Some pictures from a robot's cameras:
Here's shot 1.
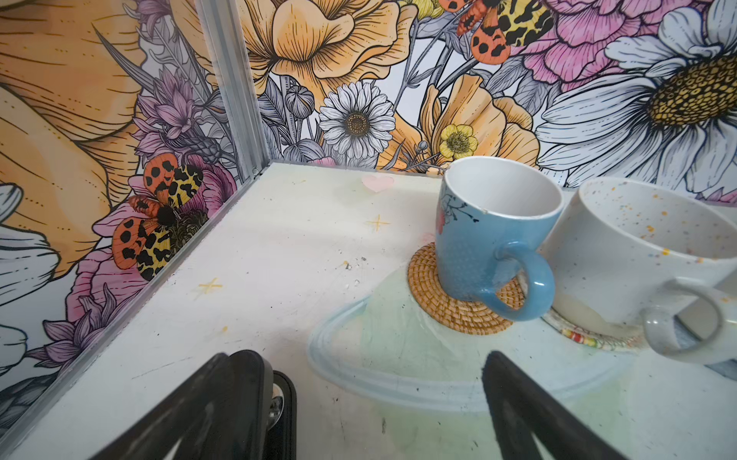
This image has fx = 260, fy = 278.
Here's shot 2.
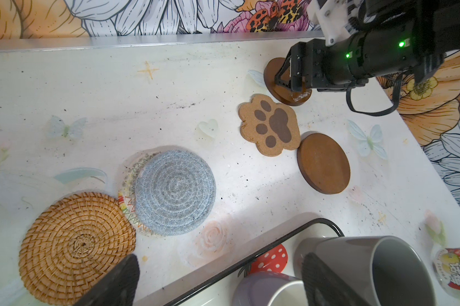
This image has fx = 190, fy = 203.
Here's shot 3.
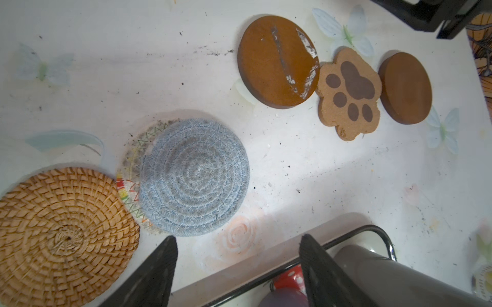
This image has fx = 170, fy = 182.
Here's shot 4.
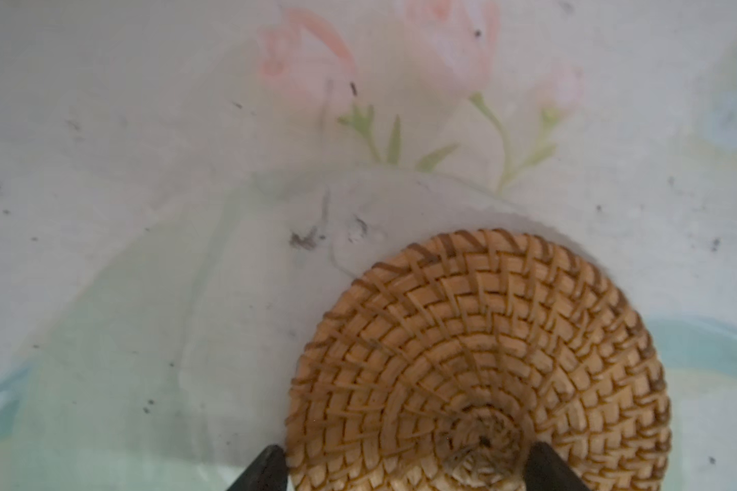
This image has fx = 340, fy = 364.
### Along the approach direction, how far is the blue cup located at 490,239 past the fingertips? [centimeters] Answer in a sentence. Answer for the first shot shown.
Looking down the gripper's axis, the fingertips are behind the blue cup located at 490,239 by 8.8 cm.

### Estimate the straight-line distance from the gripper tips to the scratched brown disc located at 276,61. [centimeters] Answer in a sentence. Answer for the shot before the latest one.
From the fingertips, the distance to the scratched brown disc located at 276,61 comes to 19.7 cm.

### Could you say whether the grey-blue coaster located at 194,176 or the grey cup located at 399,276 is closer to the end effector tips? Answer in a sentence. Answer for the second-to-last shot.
Relative to the fingertips, the closer of the grey-blue coaster located at 194,176 and the grey cup located at 399,276 is the grey-blue coaster.

